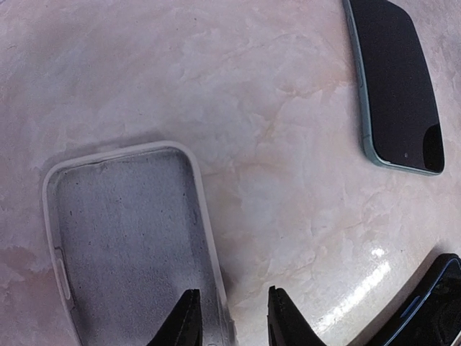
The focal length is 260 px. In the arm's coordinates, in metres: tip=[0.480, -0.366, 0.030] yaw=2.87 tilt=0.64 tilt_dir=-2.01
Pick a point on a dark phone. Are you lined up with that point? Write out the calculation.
Dark phone: pixel (402, 133)
Spot straight below the gripper: (229, 288)
Offset right in the picture ≈ 0.102 m
Offset up in the picture ≈ 0.077 m
Picture right, in the arm's axes = (cos(yaw), sin(yaw)) = (cos(2.87), sin(2.87)) = (-0.963, 0.268)
Picture up, in the arm's axes = (-sin(yaw), cos(yaw)) = (-0.268, -0.963)
Move = offset right × picture right + offset up × picture up = 0.102 × (-0.963, 0.268) + 0.077 × (-0.268, -0.963) = (-0.119, -0.047) m
New position = tip + move = (0.480, -0.366) + (-0.119, -0.047) = (0.361, -0.413) m
Length of the move = √((-0.119)² + (-0.047)²) = 0.128 m
Lined up (within 0.02 m)? 0.128 ≥ 0.02, so no
